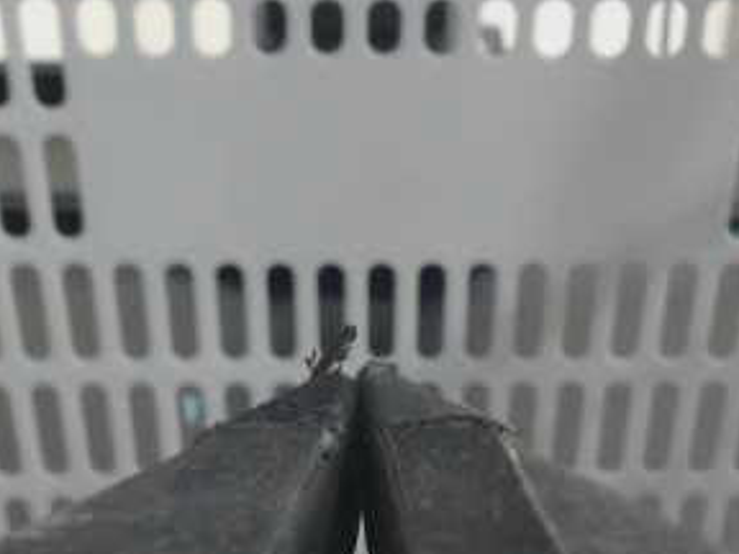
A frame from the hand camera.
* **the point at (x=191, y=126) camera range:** 42.4 centimeters.
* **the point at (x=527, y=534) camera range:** 10.4 centimeters.
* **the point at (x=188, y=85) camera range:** 41.7 centimeters.
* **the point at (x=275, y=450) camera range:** 12.9 centimeters.
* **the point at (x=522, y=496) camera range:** 11.5 centimeters.
